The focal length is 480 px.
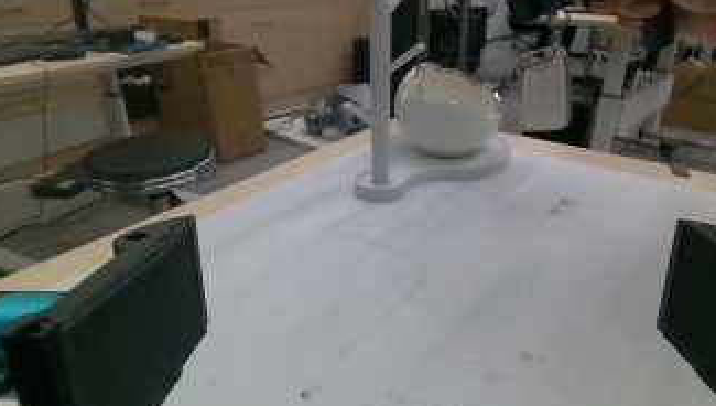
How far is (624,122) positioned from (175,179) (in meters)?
1.88

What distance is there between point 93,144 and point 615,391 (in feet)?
6.98

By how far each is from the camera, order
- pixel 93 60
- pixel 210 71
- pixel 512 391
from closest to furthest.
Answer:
1. pixel 512 391
2. pixel 93 60
3. pixel 210 71

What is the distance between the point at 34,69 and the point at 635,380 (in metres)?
1.49

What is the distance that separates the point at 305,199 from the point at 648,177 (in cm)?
43.1

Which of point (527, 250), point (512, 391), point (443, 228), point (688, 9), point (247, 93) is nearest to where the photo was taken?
point (512, 391)

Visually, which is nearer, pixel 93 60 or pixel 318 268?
pixel 318 268

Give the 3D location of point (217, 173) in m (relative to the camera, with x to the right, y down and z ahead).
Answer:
(-0.645, -0.137, 2.240)

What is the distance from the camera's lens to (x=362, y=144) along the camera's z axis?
0.75 metres

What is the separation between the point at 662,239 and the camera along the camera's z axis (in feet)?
1.44

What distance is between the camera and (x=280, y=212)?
0.51 meters

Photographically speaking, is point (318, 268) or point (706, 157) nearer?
point (318, 268)

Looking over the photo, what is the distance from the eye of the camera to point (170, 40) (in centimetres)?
161.3

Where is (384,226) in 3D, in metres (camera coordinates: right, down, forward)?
(0.027, 0.023, 0.476)

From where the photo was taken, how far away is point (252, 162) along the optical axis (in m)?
2.38

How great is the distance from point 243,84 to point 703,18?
2.18m

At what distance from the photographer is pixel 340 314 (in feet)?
1.17

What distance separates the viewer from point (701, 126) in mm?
2565

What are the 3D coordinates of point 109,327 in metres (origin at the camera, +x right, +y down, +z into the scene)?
(-0.032, 0.016, 0.062)

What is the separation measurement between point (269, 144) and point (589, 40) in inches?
118.55

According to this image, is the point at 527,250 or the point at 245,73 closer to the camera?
the point at 527,250

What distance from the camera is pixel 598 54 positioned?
13.459ft

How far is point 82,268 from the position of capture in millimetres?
449
